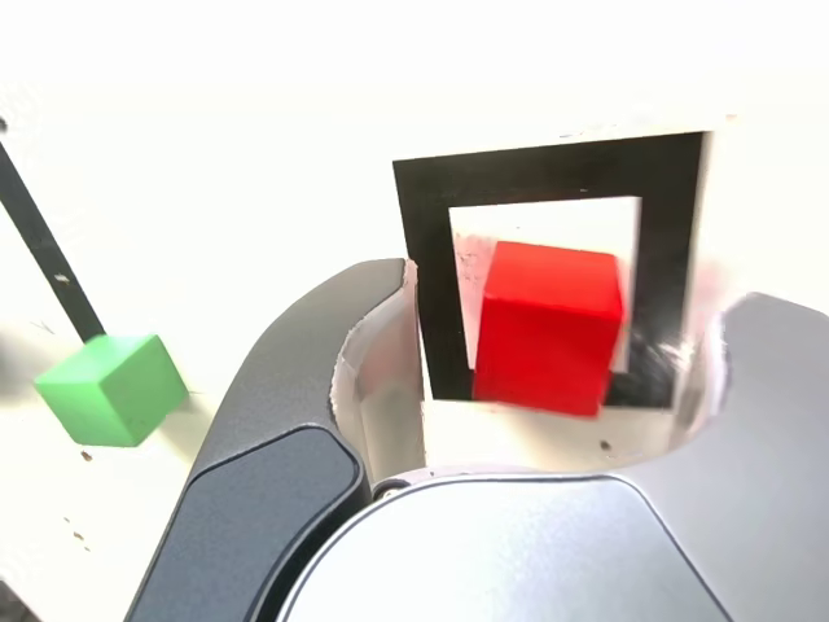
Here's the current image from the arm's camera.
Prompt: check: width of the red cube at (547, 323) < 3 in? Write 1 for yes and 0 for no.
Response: 1

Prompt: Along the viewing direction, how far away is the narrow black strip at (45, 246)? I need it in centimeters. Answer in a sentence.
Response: In camera coordinates, the narrow black strip at (45, 246) has a depth of 23.8 cm.

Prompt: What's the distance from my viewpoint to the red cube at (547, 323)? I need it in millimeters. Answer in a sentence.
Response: In camera coordinates, the red cube at (547, 323) has a depth of 147 mm.

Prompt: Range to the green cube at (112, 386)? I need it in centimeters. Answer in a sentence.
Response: The camera sees the green cube at (112, 386) at a depth of 22.4 cm.

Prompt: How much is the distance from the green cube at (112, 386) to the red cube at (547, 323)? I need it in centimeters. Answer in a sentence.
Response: A string stretched from the green cube at (112, 386) to the red cube at (547, 323) would measure 19.2 cm.

